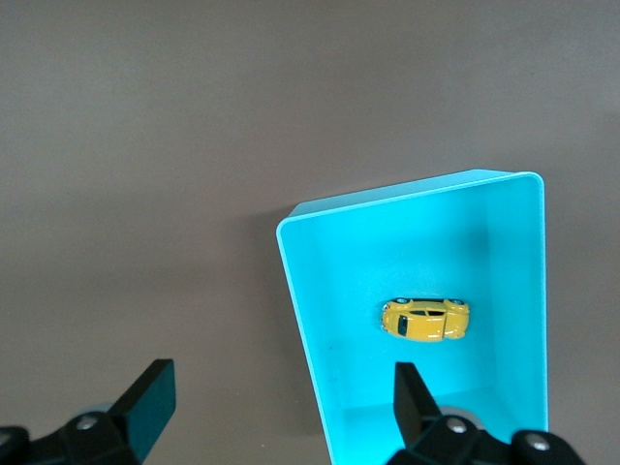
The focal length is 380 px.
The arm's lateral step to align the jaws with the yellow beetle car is 0.146 m right.
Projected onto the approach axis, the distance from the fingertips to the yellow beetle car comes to 0.270 m.
